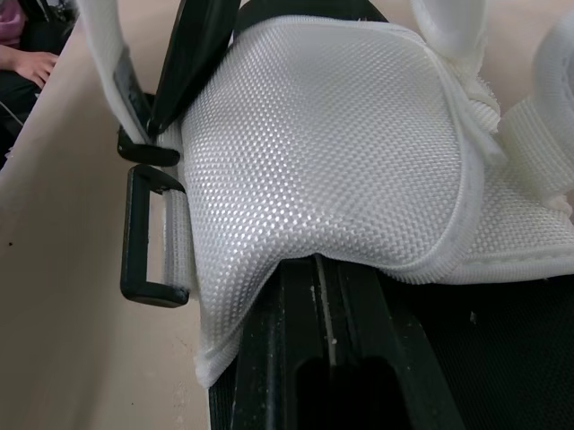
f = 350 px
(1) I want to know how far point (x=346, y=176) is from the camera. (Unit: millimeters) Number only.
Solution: 68
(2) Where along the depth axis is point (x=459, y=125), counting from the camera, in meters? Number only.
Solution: 0.083
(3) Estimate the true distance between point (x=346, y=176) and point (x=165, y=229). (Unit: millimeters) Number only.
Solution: 48
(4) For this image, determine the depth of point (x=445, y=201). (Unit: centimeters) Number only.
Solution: 7.0
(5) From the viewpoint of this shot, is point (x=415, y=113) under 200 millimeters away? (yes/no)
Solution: yes
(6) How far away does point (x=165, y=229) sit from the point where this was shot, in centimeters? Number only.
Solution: 8.8
